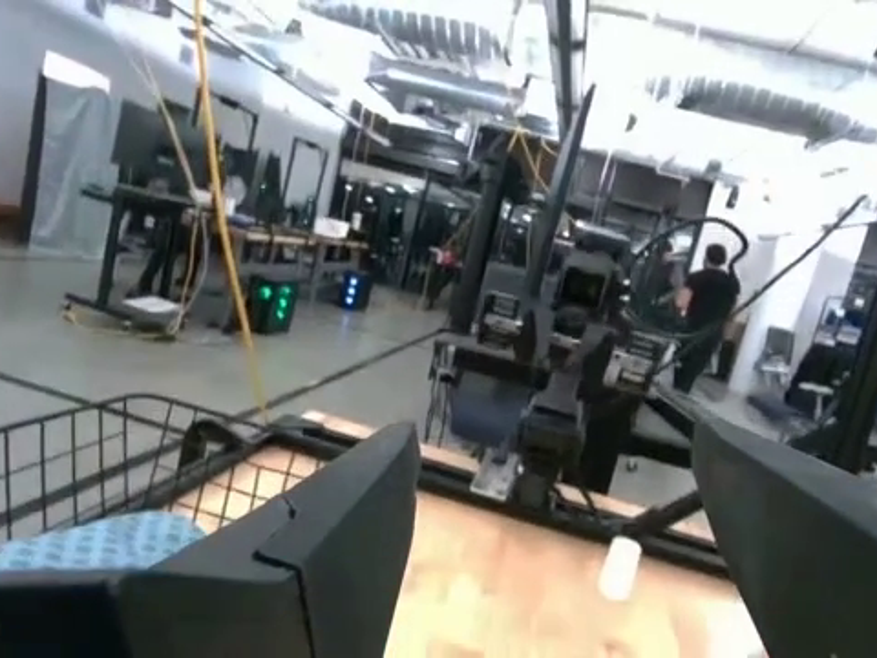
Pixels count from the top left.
[request] How much left-right adjustment before the fingers are lined up with the blue patterned cloth at x=123, y=541? Round it.
[reply] left by 28 cm
[request] How much more forward travel do the fingers need to be level with the blue patterned cloth at x=123, y=541? Round it.
[reply] 24 cm
[request] Up-down offset from the TCP line to the blue patterned cloth at x=123, y=541, per the wrist camera? Round it.
[reply] down by 23 cm
